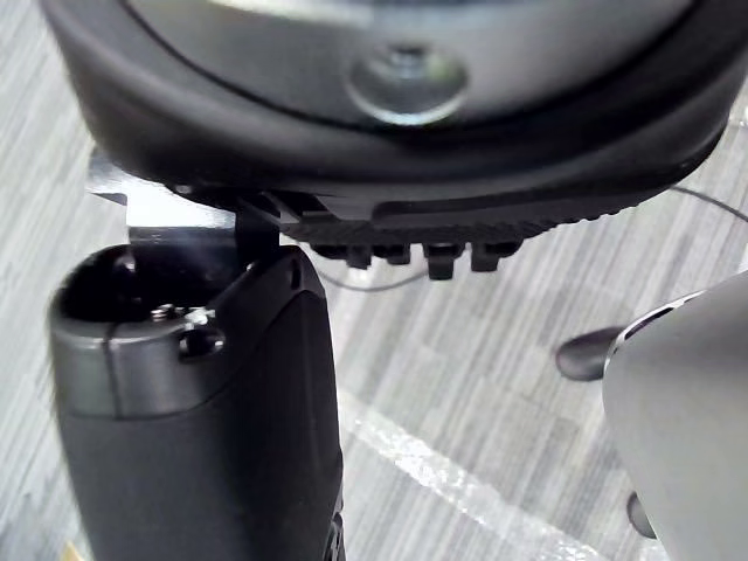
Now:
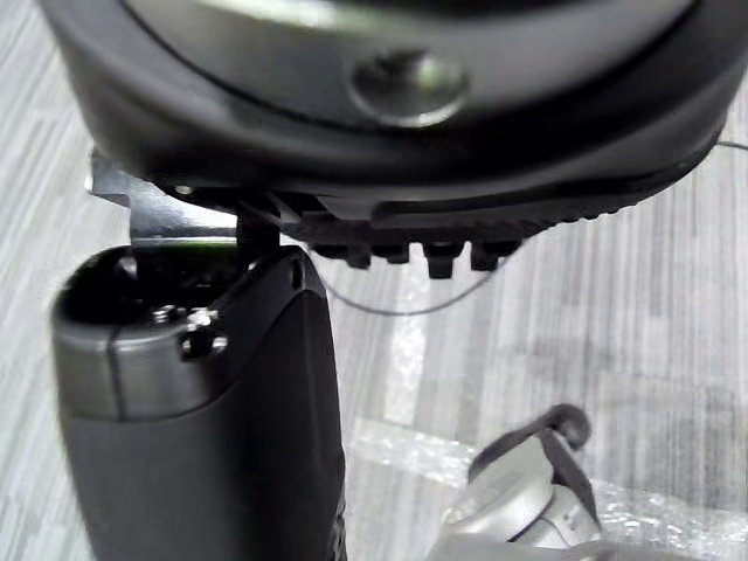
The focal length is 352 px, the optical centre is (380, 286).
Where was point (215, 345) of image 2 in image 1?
on the gripper
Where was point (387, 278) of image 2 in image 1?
hidden
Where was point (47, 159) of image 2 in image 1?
hidden
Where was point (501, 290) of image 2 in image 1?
[415, 288]
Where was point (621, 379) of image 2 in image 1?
[483, 387]
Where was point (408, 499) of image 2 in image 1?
hidden
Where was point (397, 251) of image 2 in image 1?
on the gripper
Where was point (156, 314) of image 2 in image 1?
on the gripper
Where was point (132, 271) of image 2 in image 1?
on the gripper
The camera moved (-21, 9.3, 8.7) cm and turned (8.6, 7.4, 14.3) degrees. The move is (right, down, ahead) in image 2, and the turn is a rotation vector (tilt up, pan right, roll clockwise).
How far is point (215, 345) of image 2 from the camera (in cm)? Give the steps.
Same point in image 1: it moves with the camera, so can't triangulate
Estimated depth ≈ 4.9 cm
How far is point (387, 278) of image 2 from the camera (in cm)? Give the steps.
Same point in image 1: hidden, so can't triangulate
Estimated depth ≈ 63.7 cm
